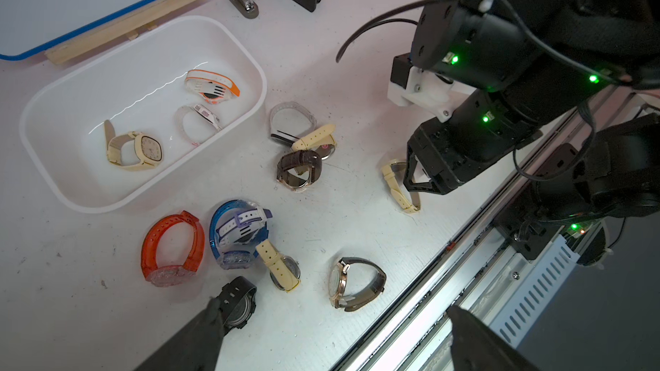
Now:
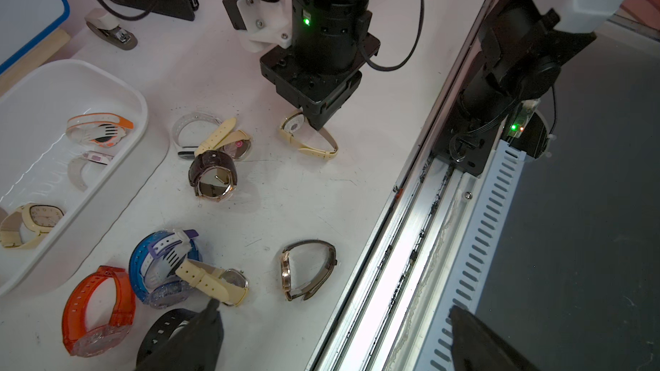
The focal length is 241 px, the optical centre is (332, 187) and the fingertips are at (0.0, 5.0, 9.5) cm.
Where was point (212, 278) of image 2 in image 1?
[282, 265]
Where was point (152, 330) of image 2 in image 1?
[224, 291]
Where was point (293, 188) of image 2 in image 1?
[360, 204]
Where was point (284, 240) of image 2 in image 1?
[340, 249]
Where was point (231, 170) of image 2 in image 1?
[319, 172]
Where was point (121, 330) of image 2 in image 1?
[188, 274]
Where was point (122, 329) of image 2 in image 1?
[189, 274]
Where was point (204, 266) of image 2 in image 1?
[276, 250]
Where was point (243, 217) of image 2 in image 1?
[310, 214]
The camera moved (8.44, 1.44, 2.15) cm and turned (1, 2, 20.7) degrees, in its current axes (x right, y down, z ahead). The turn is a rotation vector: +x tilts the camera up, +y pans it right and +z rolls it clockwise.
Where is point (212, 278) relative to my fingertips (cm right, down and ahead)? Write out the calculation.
Same point in image 1: (282, 265)
Lens distortion: small
Without the rotation = (282, 265) rotated by (-1, -2, -20.7) degrees = (305, 284)
Disparity in x = 305 − 212 = 93 px
Pixels from centre = 305 − 332 = -27 px
Depth = (focal length × move right − pixels from centre × move ahead) ÷ disparity = (241 × 8.44 − (-27) × 2.15) ÷ 93 = (2034.04 − (-58.05)) ÷ 93 = 2092.09 ÷ 93 = 22.5 cm
Right of the camera ≈ -11.2 cm
Down from the camera ≈ 8.0 cm
From the fingertips = (right, down, depth) − fingertips = (-11.2, 8.0, 22.5) − (0.0, 5.0, 9.5) = (-11.2, 3.0, 13.0) cm
Between the fingers? no
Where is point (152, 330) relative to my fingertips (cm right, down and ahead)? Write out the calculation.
Same point in image 1: (224, 291)
Lens distortion: small
Without the rotation = (224, 291) rotated by (-1, -2, -20.7) degrees = (259, 331)
Disparity in x = 259 − 152 = 107 px
Pixels from centre = 259 − 332 = -73 px
Depth = (focal length × move right − pixels from centre × move ahead) ÷ disparity = (241 × 8.44 − (-73) × 2.15) ÷ 107 = (2034.04 − (-156.95)) ÷ 107 = 2190.99 ÷ 107 = 20.5 cm
Right of the camera ≈ -15.4 cm
Down from the camera ≈ 11.5 cm
From the fingertips = (right, down, depth) − fingertips = (-15.4, 11.5, 20.5) − (0.0, 5.0, 9.5) = (-15.4, 6.5, 11.0) cm
Between the fingers? no
